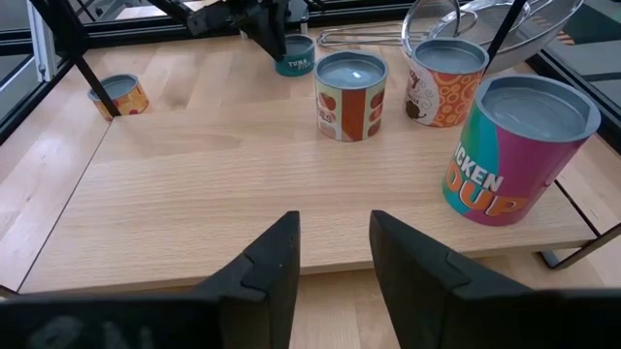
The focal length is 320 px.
Can the hand, opened 23 millimetres, get around the green-and-red labelled can located at (x=352, y=71)? (Y/N)
Answer:
N
The green-and-red labelled can located at (x=352, y=71) is how far from the camera?
Answer:
288 millimetres
Whats the length of the green-and-red labelled can located at (x=352, y=71)
Answer:
84 millimetres
If I'm looking through this camera, how far away is the red-patterned can located at (x=449, y=61)?
Answer:
287 millimetres
